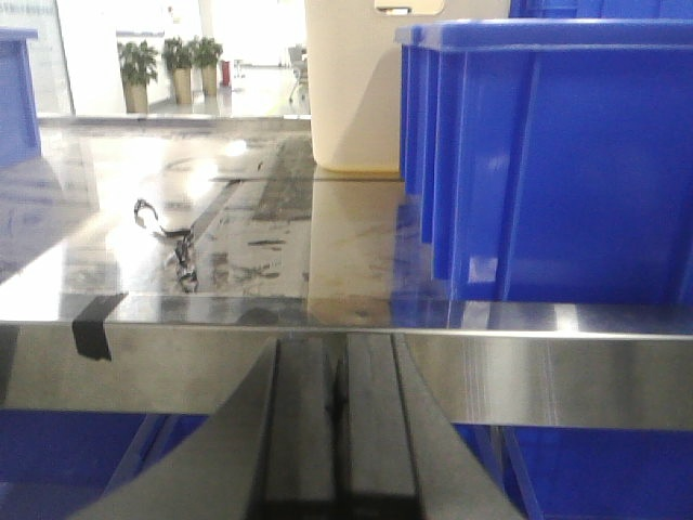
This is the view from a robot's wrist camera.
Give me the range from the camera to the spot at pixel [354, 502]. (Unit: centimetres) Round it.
Around 7 cm.
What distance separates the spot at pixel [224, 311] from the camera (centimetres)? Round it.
Around 30 cm.
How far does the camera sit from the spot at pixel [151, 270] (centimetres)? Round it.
Around 39 cm.
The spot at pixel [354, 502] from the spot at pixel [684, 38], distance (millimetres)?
Around 279 mm.
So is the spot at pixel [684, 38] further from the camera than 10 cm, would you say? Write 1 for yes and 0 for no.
1
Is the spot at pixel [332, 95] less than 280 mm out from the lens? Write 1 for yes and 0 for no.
0
